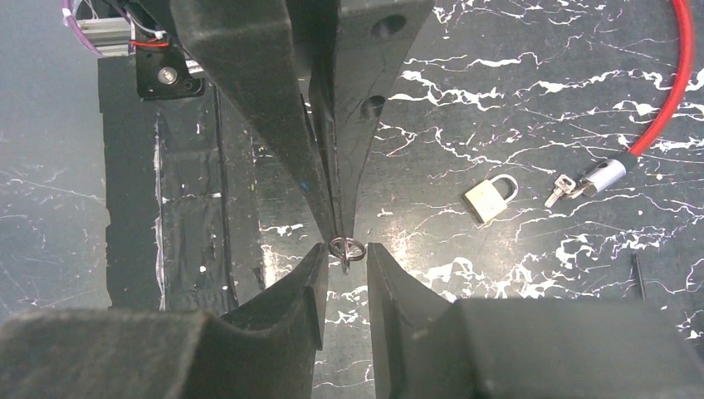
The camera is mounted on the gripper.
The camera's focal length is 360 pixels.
[request] How wide is the small brass padlock where the fingers would close on it? A rough figure will do.
[reply] 36 mm
[request] Depth estimate for the small brass padlock, please. A rough figure will do.
[reply] 377 mm
